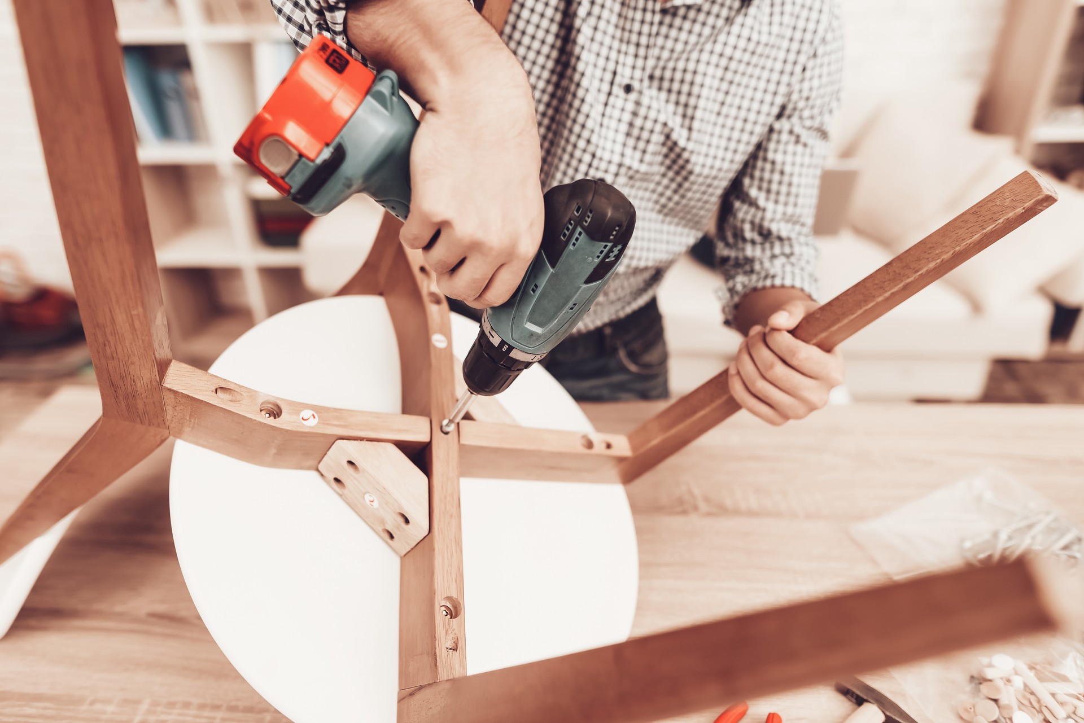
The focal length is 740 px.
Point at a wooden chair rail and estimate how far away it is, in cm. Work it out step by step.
Position in the image: (852, 311)
Opposite edges: (621, 467), (1044, 181)
Span in the image = sqrt((1044 - 621)^2 + (467 - 181)^2) = 511 px
True span: about 38.0 cm
Distance = focal length * true span / span in the image = 740 * 38.0 / 511 = 55.0 cm
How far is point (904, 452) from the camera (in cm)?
85.5
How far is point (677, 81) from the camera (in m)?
0.86
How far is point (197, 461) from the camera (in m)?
0.53
